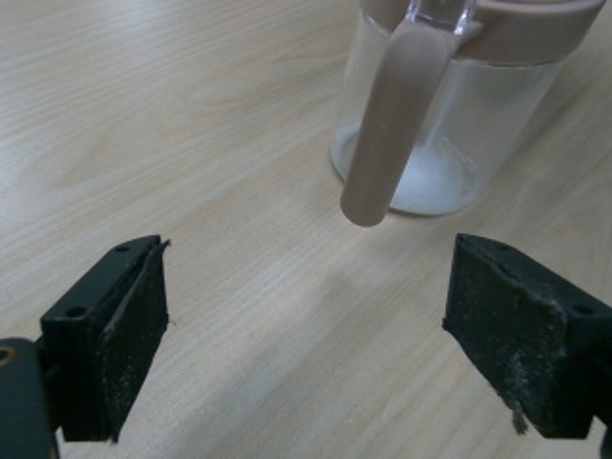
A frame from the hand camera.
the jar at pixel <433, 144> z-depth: 16 cm.
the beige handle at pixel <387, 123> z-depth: 13 cm.
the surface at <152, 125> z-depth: 22 cm.
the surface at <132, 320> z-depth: 8 cm.
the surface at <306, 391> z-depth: 14 cm.
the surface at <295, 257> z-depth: 17 cm.
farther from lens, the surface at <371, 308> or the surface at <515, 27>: The surface at <371, 308>.
